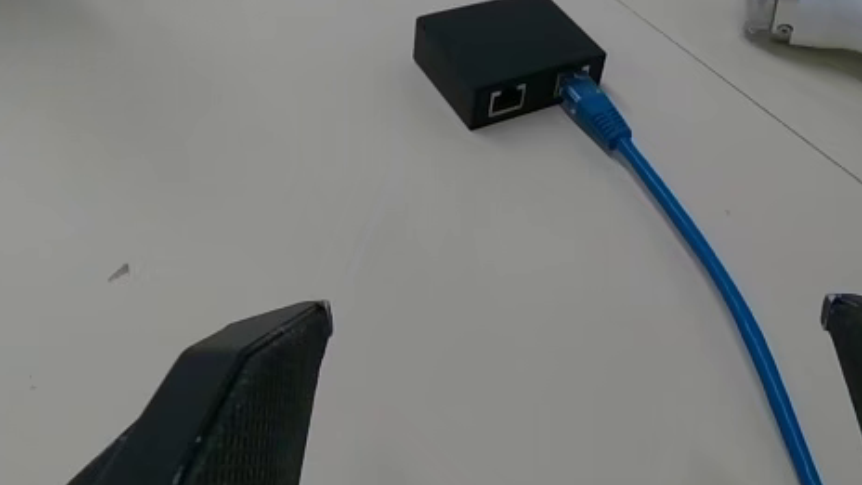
How far should the jaws open to grab the small black box at 496,56? (in centimetres) Leave out the unit. 6.0
